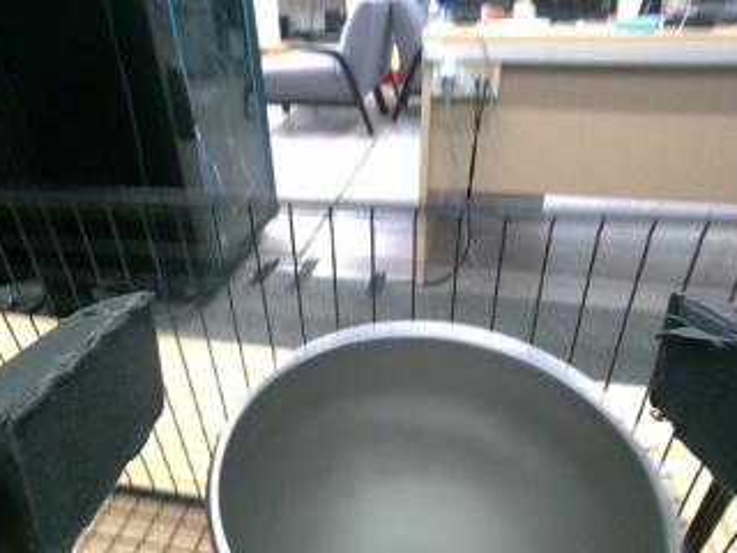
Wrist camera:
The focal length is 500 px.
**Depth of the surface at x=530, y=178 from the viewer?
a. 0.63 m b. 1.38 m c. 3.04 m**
b

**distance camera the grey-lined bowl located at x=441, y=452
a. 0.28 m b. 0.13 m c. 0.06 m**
b

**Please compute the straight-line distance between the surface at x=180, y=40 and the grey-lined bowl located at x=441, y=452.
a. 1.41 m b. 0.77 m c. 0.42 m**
a

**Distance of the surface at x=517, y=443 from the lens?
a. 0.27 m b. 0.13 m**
b

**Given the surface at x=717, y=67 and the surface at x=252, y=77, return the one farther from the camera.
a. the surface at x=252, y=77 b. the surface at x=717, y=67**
a

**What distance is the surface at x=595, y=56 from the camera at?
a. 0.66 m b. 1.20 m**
b

